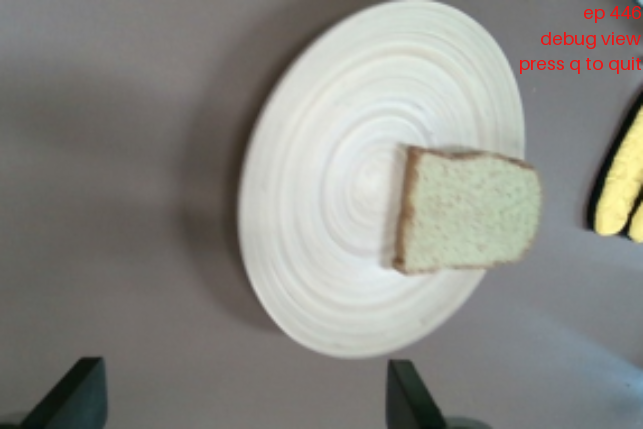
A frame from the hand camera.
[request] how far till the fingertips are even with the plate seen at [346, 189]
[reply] 10.0 in or so.
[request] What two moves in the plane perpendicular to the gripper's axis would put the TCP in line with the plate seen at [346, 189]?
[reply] Move 2.8 in to the right and 2.2 in up.
